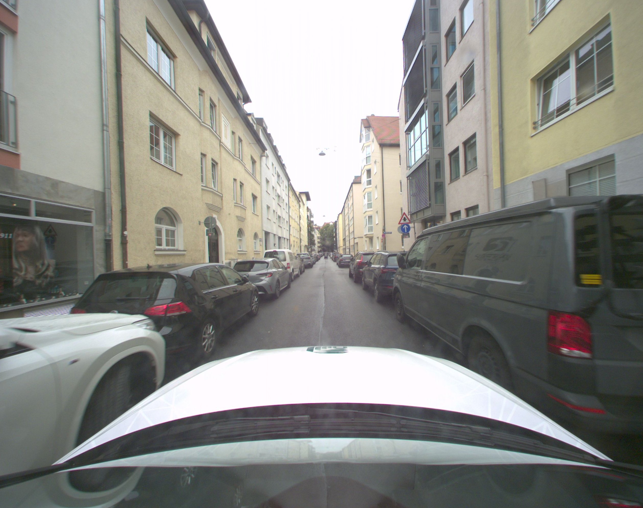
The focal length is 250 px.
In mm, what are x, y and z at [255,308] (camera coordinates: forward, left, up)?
(6394, 1696, -1389)

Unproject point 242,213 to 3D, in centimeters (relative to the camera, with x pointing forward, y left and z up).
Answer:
(1760, 557, 283)

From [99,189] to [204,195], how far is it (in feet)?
19.0

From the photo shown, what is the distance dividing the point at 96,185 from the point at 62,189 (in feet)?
3.03

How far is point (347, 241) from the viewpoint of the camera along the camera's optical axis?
6526 cm

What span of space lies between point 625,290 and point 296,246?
50338mm

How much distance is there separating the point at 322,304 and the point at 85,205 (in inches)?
260

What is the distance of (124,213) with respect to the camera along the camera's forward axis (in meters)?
7.28

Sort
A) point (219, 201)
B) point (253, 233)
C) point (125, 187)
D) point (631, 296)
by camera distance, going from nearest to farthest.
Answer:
1. point (631, 296)
2. point (125, 187)
3. point (219, 201)
4. point (253, 233)

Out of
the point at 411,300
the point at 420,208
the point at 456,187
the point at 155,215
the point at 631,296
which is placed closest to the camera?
the point at 631,296

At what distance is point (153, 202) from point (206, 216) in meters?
3.88

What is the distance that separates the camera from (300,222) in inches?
2376

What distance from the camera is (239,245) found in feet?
60.7

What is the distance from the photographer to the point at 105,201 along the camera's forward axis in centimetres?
676

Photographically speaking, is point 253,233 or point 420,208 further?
point 253,233

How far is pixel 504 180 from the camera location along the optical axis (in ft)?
24.8

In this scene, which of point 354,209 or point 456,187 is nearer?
point 456,187

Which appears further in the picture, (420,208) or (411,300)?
(420,208)

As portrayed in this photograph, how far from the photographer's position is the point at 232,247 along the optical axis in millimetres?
15988

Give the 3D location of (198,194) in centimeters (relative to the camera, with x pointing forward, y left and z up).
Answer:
(1182, 585, 280)

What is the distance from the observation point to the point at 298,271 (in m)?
16.3

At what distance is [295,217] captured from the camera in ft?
164

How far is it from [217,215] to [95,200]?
736 centimetres
